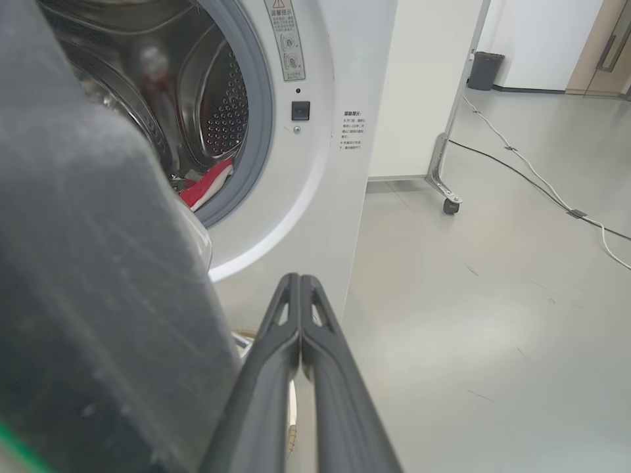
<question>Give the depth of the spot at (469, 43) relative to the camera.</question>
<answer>About 93.5 cm.</answer>
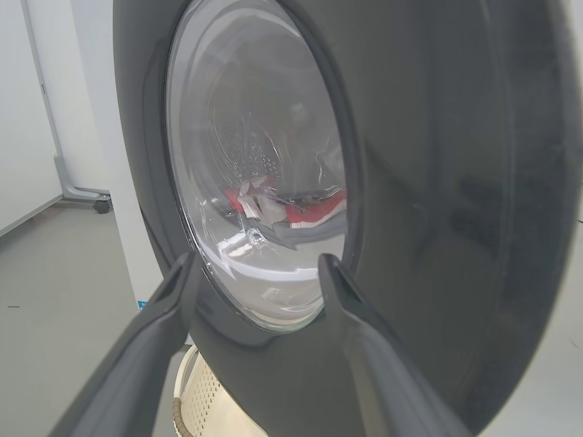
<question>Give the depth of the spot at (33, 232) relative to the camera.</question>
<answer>About 97.1 cm.</answer>
